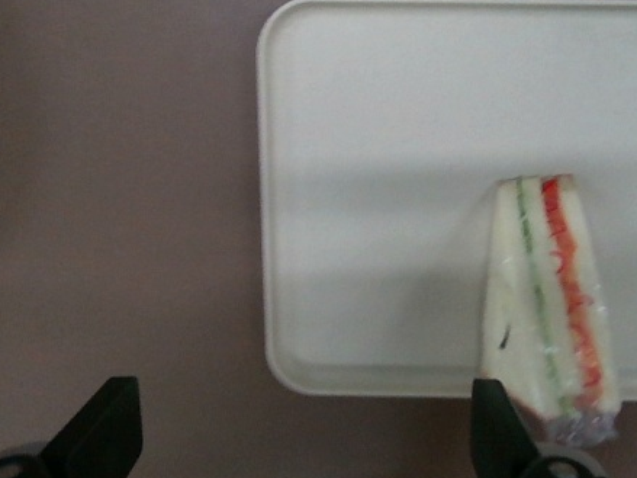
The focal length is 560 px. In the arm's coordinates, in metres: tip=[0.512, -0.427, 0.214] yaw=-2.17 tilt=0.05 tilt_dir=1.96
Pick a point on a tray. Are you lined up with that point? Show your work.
Tray: at (377, 140)
Going straight down, the gripper lands at: (341, 216)
Gap right in the picture ≈ 0.024 m
Gap up in the picture ≈ 0.049 m
Picture right, in the arm's axes = (cos(yaw), sin(yaw)) = (cos(-2.17), sin(-2.17)) = (-0.564, -0.826)
Picture up, in the arm's axes = (-sin(yaw), cos(yaw)) = (0.826, -0.564)
Move = gap right × picture right + gap up × picture up = 0.024 × (-0.564, -0.826) + 0.049 × (0.826, -0.564) = (0.027, -0.047) m
New position = tip + move = (0.512, -0.427) + (0.027, -0.047) = (0.539, -0.474) m
Distance to move = √(0.027² + (-0.047)²) = 0.054 m
Lined up (within 0.02 m)? 0.054 ≥ 0.02, so no
